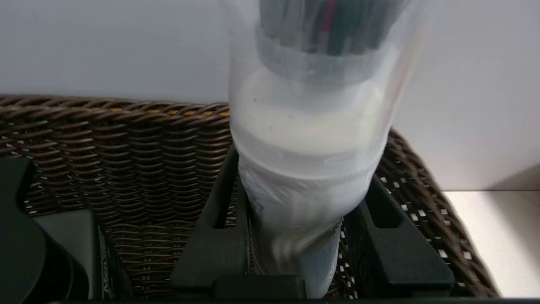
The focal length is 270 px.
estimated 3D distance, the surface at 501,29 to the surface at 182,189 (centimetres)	24.0
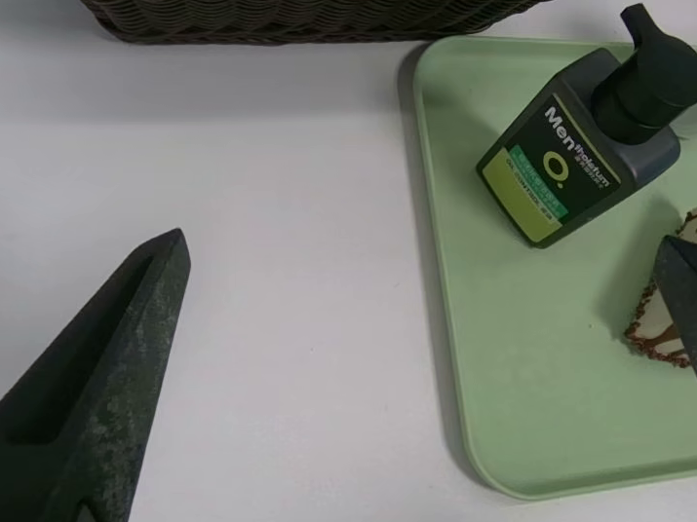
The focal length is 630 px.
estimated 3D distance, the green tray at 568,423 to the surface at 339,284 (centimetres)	14.4
